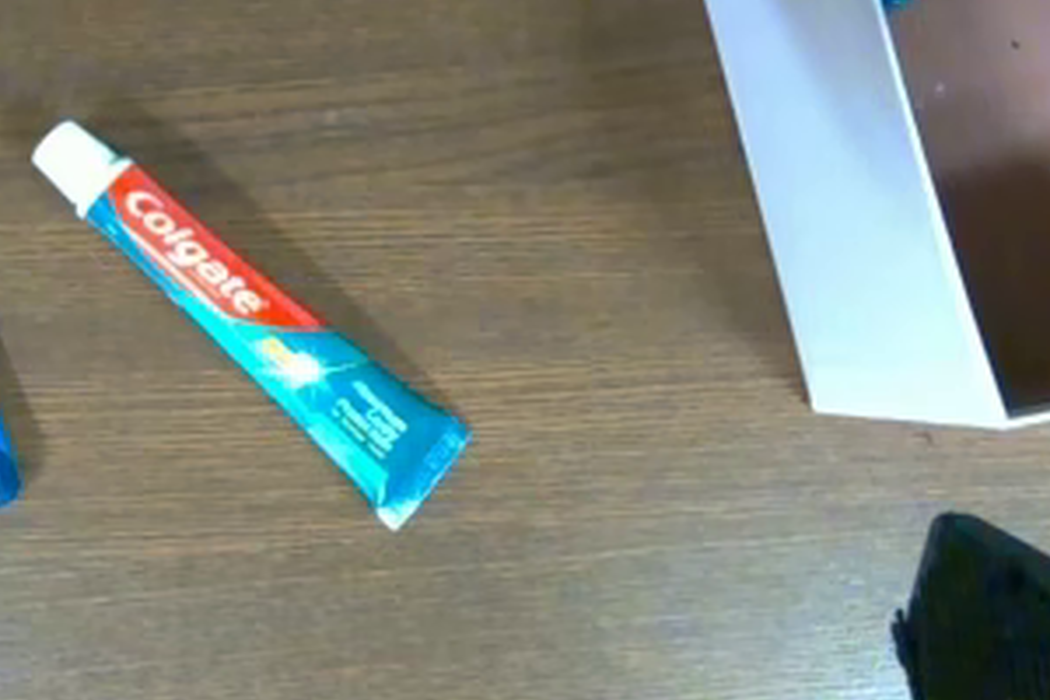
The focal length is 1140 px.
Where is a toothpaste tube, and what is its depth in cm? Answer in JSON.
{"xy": [379, 428], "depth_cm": 31.5}
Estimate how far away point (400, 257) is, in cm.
33.4
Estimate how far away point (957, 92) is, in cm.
35.0
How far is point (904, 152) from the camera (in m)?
0.254
